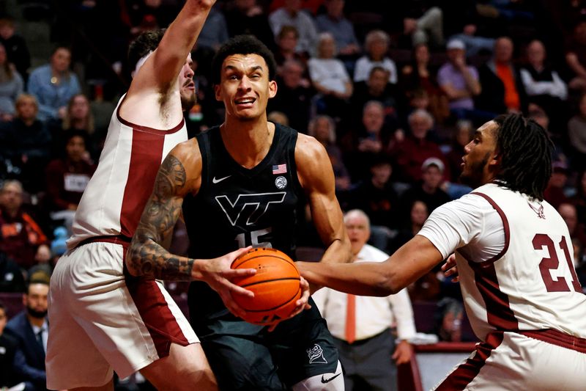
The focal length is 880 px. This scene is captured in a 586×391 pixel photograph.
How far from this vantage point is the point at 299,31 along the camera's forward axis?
12969 millimetres

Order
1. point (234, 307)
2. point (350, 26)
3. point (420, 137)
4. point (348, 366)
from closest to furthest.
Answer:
point (234, 307)
point (348, 366)
point (420, 137)
point (350, 26)

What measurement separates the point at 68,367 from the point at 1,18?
28.3 feet

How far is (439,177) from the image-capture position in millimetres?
10430

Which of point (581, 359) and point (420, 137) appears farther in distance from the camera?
point (420, 137)

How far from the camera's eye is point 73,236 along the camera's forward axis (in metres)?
4.57

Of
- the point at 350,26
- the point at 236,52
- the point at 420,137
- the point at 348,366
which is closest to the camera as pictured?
the point at 236,52

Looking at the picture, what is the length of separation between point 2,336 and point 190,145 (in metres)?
4.59

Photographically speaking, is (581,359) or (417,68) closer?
(581,359)

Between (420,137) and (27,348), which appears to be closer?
(27,348)

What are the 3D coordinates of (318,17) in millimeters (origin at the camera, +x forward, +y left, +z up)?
(13453, -386, 2717)

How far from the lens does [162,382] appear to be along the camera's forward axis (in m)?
4.33

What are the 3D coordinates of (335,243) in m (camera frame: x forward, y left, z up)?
(4.68, -0.22, -0.25)

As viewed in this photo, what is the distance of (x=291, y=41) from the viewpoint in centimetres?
1212

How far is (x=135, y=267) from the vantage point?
13.9ft

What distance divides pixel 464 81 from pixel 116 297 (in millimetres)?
9491

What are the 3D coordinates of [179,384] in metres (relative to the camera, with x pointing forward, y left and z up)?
(4.28, 0.55, -0.91)

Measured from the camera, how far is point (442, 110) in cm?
1263

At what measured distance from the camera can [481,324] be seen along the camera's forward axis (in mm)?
4199

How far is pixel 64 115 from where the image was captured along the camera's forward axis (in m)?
10.9

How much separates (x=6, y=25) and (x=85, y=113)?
215 centimetres

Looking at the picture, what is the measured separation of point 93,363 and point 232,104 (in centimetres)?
152

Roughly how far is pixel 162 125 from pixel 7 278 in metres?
5.15
